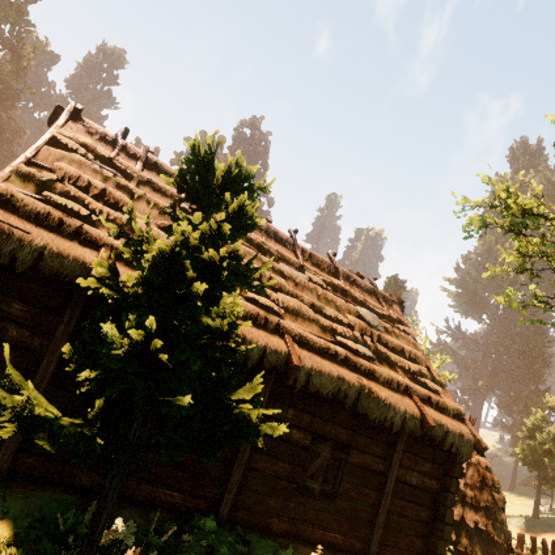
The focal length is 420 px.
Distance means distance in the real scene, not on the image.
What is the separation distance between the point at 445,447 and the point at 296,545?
4.61 meters

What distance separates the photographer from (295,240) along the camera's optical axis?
537 inches

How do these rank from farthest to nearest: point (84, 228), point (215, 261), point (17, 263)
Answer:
1. point (84, 228)
2. point (17, 263)
3. point (215, 261)

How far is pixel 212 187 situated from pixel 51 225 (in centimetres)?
318

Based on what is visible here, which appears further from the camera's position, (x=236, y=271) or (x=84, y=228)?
(x=84, y=228)

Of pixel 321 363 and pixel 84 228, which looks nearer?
pixel 84 228

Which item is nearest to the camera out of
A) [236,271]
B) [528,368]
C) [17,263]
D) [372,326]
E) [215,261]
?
[215,261]

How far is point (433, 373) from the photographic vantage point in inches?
483

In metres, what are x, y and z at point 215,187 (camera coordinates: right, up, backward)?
(-0.93, 1.30, -6.24)

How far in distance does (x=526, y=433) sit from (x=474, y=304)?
143 ft

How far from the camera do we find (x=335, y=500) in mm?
9108

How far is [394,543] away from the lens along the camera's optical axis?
9.74 m

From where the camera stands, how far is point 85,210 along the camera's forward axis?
7742 millimetres

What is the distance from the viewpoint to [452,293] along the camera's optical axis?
80884mm

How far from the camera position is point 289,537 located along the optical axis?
27.6ft

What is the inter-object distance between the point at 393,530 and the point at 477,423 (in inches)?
2635

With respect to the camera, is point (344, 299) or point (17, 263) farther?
point (344, 299)

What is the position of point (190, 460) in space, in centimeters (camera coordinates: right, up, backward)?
(-166, -348, -762)

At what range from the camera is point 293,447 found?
28.7 ft

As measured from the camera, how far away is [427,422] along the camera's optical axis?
985cm

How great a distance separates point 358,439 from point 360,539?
2277 millimetres

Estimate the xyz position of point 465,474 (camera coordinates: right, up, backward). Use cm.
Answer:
(564, -598, -1257)

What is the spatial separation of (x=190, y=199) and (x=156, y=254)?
179 cm
